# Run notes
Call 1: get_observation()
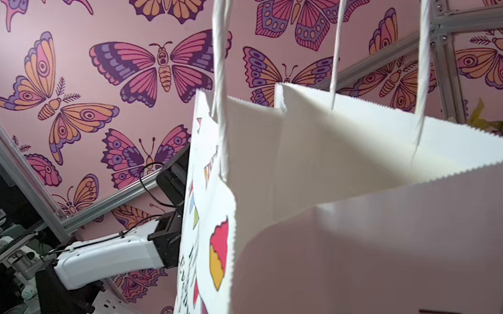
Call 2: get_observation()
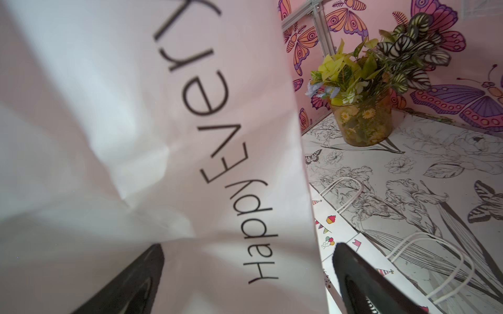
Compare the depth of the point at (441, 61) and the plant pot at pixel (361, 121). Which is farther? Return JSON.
{"estimate": "plant pot at pixel (361, 121)"}

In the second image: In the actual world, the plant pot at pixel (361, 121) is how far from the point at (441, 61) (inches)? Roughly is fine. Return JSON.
{"estimate_in": 8}

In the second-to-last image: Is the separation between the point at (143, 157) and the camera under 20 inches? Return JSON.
{"estimate": false}

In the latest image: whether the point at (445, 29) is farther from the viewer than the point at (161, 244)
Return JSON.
{"estimate": true}

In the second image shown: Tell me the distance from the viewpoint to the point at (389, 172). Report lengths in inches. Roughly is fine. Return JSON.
{"estimate_in": 19}

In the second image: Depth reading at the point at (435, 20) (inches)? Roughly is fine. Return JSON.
{"estimate_in": 16}

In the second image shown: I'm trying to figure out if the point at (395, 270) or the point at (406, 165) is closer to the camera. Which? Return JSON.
{"estimate": "point at (395, 270)"}

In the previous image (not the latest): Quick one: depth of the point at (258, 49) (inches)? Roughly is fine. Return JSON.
{"estimate_in": 30}

